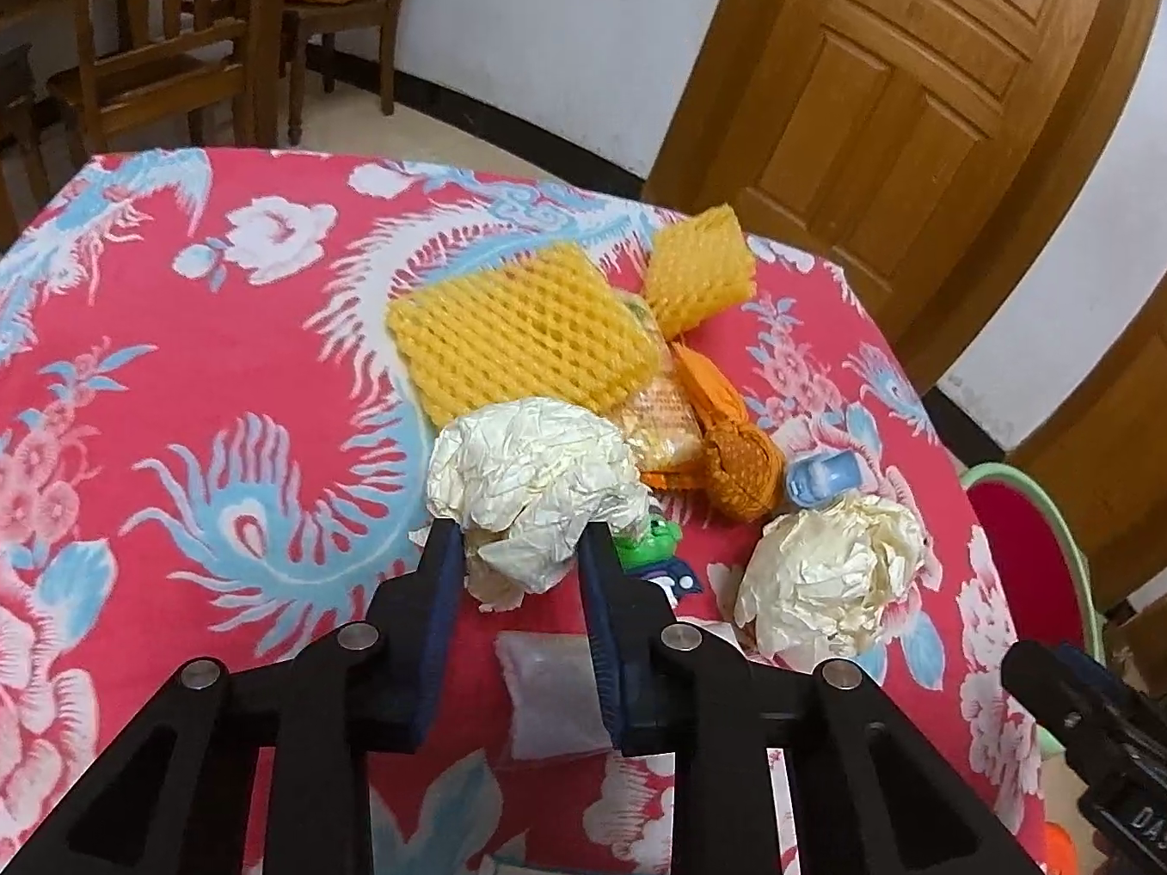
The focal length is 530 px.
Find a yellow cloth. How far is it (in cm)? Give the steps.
Pixel: (539, 324)
Opposite edges: (412, 382), (630, 313)
Apparent size = √((630 − 412)² + (382 − 313)²) = 229 px
True size ≈ 8.2 cm
Distance = focal length × true size ÷ apparent size = 530 × 8.2 ÷ 229 = 19.0 cm
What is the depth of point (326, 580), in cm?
14.4
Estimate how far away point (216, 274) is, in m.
0.211
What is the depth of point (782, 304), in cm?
31.0
